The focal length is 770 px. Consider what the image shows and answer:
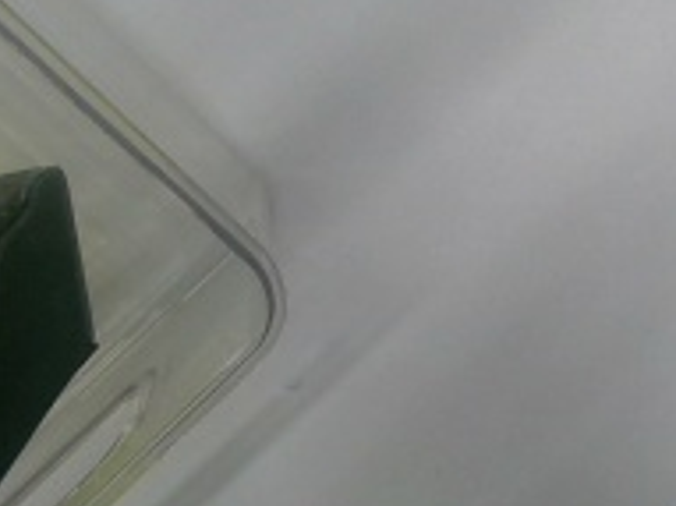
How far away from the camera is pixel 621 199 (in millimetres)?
183

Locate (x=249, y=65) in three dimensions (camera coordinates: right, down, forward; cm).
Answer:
(-1.9, -4.0, 16.8)

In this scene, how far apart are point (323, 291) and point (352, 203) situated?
22 mm

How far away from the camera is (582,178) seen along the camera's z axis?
0.594ft

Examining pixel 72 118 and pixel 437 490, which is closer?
pixel 72 118

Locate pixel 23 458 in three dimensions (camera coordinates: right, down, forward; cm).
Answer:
(-7.2, 4.8, 18.6)

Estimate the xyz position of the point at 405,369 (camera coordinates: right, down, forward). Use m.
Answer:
(0.017, 0.029, 0.190)

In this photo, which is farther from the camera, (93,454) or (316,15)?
(93,454)

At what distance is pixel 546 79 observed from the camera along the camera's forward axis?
0.571 ft

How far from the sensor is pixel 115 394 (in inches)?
7.25

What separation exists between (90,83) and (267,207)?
0.045 metres

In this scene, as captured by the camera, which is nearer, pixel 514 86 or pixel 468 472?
pixel 514 86

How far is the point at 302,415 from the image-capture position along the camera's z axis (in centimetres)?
19.0

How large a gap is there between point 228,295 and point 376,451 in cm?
5.6

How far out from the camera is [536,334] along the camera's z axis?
191 millimetres

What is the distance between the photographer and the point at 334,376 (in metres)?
0.188

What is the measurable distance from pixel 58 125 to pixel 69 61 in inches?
0.53

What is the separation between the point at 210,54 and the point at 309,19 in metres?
0.022

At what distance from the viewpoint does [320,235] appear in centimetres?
17.9

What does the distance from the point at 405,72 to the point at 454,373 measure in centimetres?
7.5

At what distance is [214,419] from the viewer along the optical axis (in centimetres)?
18.9
